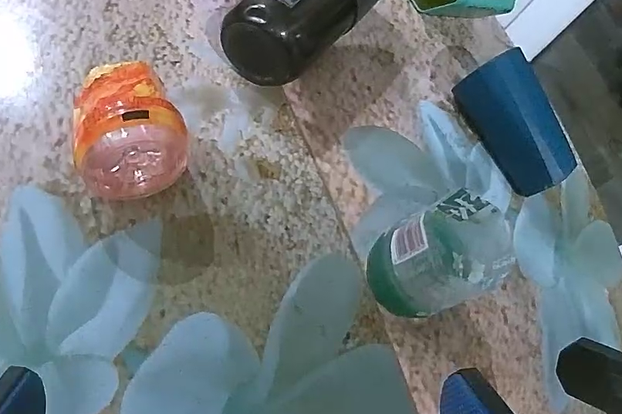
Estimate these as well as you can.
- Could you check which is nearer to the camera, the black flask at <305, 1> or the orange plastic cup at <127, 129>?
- The closer one is the orange plastic cup.
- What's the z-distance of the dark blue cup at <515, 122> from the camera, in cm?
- The camera is 33.3 centimetres from the dark blue cup at <515, 122>.
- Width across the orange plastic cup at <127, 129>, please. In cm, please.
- About 6.1 centimetres across.
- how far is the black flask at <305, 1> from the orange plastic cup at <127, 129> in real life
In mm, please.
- Best guess: 154 millimetres.
